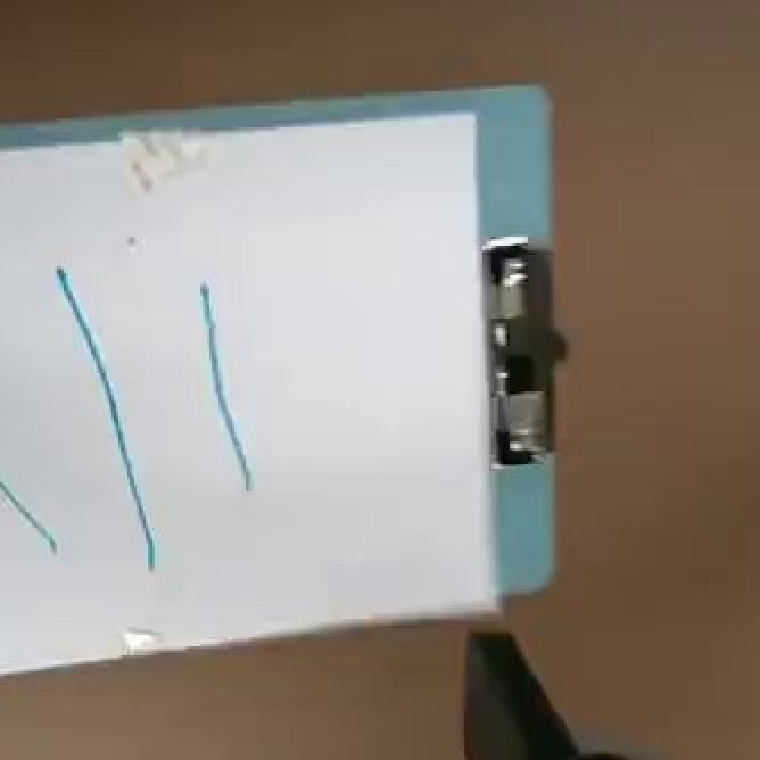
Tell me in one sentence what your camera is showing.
A clipboard holding a white sheet of paper with a few blue pen strokes on it lies on a brown surface.
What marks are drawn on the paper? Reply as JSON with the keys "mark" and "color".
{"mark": "slanted lines", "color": "blue"}
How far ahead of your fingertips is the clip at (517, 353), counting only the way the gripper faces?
0.228 metres.
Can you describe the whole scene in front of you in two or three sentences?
A blue-green clipboard with a metal clip at its right end lies on a plain brown surface, and its left side runs out of view. The white paper on it has several slanted blue lines and what look like bits of tape at its top and bottom edges. A dark shape, probably part of my gripper, pokes in at the bottom right.
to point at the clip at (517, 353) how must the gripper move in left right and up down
0.115 metres to the right, 0.024 metres up.
